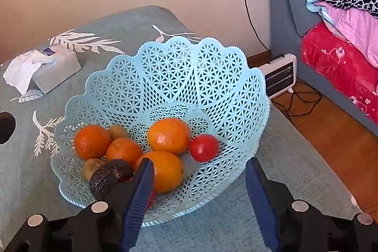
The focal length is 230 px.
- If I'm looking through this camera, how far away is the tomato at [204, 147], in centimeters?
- around 19.9 centimeters
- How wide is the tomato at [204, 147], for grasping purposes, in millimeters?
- around 27 millimeters
